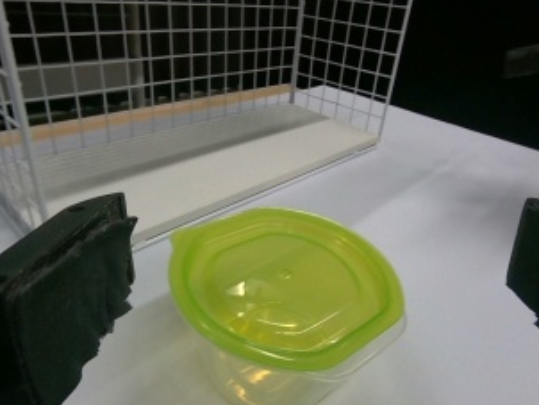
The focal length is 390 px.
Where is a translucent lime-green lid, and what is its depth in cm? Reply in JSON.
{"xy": [288, 289], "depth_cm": 17.6}
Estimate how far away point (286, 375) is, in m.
0.204
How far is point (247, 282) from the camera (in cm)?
17.7
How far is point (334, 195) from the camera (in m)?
0.380
